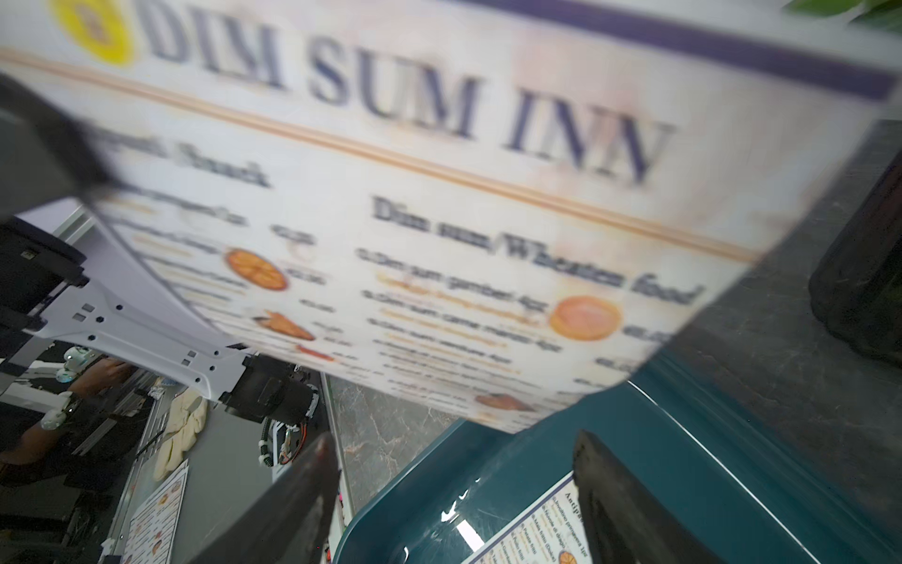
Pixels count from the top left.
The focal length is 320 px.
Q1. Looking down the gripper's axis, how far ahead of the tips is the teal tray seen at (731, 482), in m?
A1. It's 0.082 meters.

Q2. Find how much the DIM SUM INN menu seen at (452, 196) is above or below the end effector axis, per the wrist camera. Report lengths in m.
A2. 0.073 meters up.

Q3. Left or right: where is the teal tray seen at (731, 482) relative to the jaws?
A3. The teal tray seen at (731, 482)? right.

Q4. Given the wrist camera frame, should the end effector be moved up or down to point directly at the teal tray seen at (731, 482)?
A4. Down, in its own frame.

